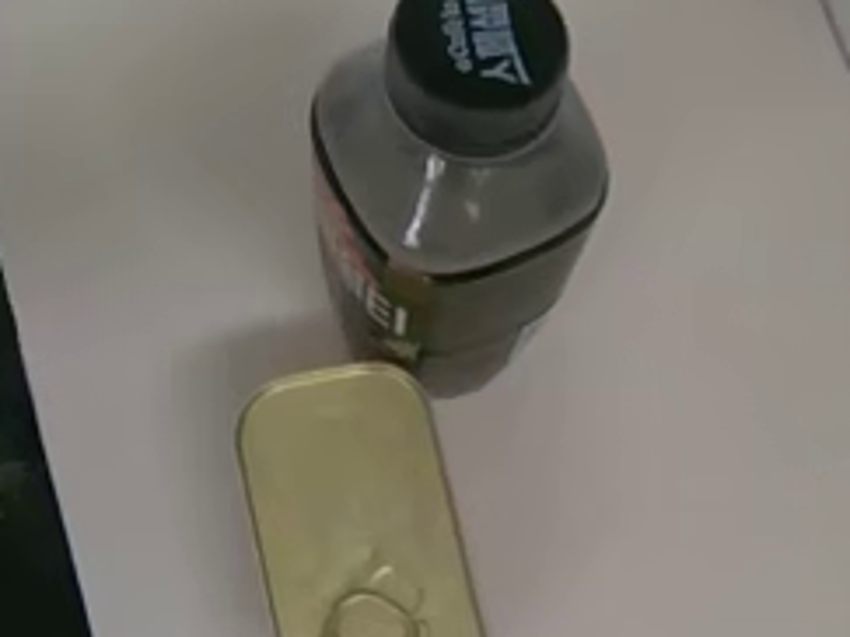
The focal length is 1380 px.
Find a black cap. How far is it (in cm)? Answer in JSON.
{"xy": [477, 33], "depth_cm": 29.6}
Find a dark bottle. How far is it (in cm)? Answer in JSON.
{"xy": [459, 155], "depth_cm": 30.7}
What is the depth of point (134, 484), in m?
0.42
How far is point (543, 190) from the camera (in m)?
0.33
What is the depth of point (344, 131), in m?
0.33
